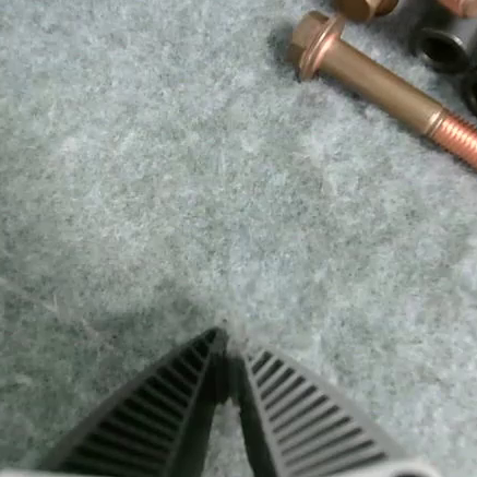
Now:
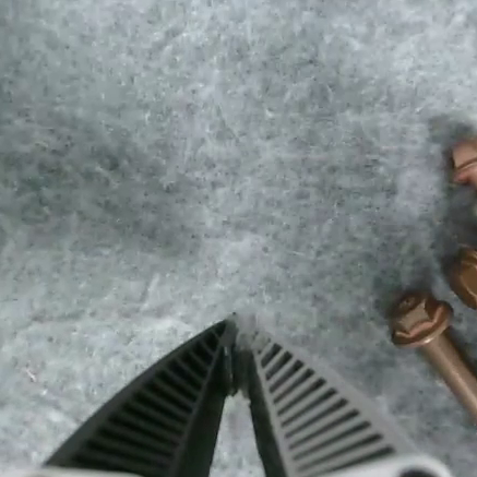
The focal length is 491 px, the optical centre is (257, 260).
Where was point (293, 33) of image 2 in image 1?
out of view
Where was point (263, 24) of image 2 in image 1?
out of view
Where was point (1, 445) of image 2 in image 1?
out of view
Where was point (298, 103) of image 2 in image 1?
out of view
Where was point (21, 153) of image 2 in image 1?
out of view
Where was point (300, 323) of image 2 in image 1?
[208, 107]
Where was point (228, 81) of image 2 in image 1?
out of view
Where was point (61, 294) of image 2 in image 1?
out of view
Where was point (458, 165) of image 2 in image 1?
out of view
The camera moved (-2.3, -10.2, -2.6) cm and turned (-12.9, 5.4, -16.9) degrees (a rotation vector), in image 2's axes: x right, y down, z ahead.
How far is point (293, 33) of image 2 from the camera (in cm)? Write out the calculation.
Same point in image 1: out of view, so can't triangulate
Estimated depth ≈ 15.2 cm
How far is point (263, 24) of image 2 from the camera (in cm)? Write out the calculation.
Same point in image 1: out of view, so can't triangulate
Estimated depth ≈ 15.2 cm
